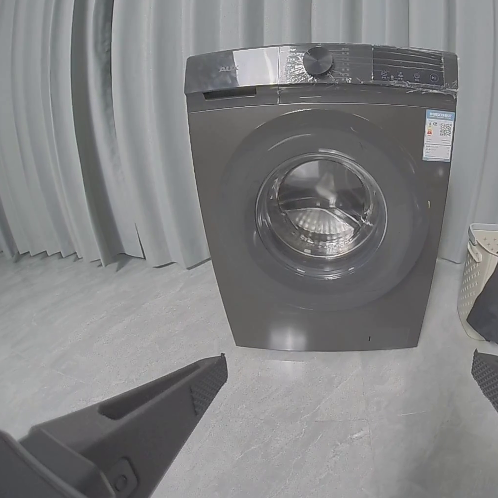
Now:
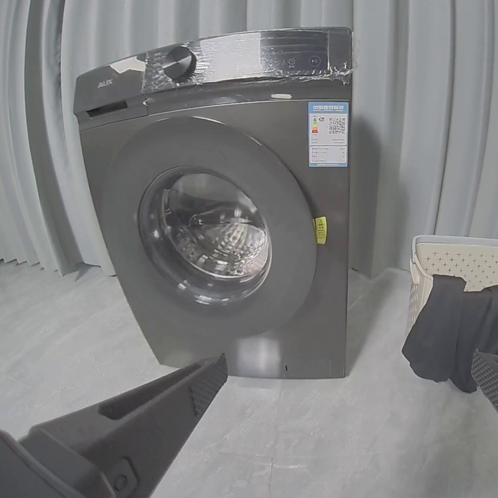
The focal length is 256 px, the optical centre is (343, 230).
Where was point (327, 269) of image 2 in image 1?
[424, 245]
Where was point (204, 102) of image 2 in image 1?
[340, 99]
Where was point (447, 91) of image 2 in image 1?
[490, 99]
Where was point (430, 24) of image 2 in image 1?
[476, 39]
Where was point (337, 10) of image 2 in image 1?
[397, 17]
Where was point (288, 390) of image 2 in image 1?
[367, 361]
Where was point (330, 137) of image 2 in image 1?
[439, 138]
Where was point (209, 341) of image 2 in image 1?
[301, 318]
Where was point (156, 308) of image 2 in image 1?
[251, 288]
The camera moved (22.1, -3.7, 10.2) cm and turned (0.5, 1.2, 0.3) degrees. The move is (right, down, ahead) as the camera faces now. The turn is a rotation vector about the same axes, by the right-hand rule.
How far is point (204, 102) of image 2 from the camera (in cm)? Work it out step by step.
In image 1: (340, 99)
Lens distortion: too large to triangulate
Depth by eye: about 38.0 cm
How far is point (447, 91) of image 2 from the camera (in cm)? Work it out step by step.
In image 1: (490, 99)
Lens distortion: too large to triangulate
Depth by eye: about 85.4 cm
